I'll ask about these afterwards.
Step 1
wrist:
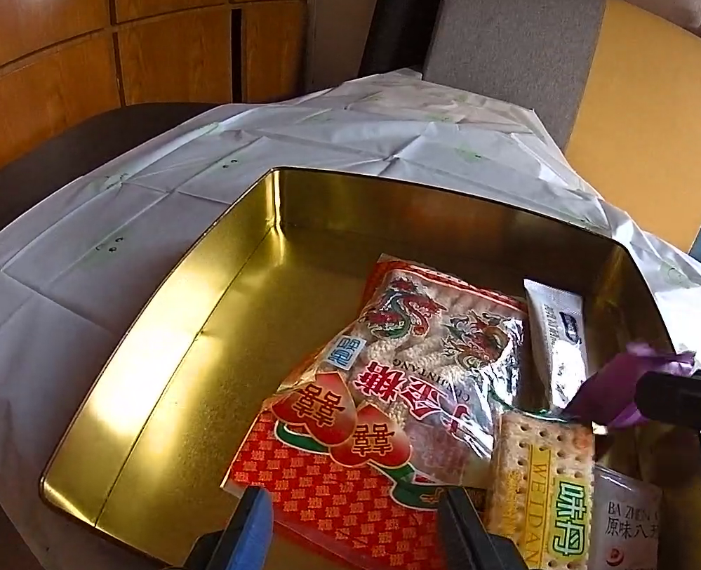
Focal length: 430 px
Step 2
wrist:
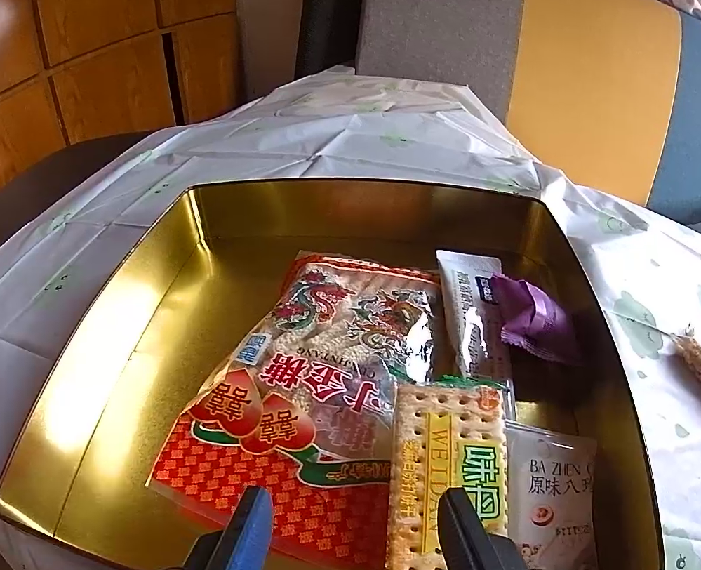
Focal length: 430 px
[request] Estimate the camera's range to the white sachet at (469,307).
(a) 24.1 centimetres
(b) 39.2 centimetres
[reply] a
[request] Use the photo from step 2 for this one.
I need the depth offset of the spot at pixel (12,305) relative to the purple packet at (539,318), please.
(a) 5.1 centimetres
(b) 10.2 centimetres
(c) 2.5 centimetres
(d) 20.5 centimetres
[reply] b
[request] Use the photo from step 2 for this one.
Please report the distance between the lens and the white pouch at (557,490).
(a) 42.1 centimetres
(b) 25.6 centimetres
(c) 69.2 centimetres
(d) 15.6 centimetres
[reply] d
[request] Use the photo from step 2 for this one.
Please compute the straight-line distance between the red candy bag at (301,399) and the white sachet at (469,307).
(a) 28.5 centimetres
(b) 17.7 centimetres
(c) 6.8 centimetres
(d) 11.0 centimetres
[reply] d
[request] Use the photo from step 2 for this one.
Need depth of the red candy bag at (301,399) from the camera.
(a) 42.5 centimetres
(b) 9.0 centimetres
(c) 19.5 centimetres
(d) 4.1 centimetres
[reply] c
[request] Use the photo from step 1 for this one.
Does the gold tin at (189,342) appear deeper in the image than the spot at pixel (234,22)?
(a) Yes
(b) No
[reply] b
